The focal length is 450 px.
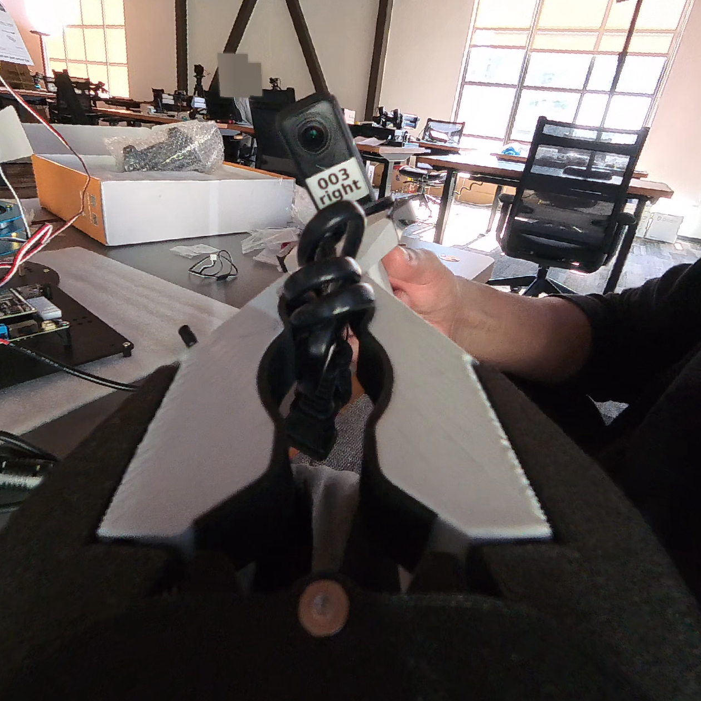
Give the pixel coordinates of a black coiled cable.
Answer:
[324, 303]

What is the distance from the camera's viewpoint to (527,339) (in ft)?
1.336

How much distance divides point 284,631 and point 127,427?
0.046 m

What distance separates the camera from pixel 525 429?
0.270ft

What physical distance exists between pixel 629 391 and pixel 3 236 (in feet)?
1.884

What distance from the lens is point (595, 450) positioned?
14.74 inches

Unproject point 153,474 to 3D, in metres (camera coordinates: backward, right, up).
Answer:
(-0.071, -0.031, -0.019)

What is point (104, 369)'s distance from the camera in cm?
33.3

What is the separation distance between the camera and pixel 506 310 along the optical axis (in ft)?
1.315

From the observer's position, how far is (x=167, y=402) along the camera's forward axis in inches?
3.30

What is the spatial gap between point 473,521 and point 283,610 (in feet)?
0.097

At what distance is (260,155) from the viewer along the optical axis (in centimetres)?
273.9

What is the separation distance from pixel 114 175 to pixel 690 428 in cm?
79.0

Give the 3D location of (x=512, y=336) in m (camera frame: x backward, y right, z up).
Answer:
(-0.402, 0.141, 0.016)

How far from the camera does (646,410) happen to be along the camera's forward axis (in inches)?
13.45

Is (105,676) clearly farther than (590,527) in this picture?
No
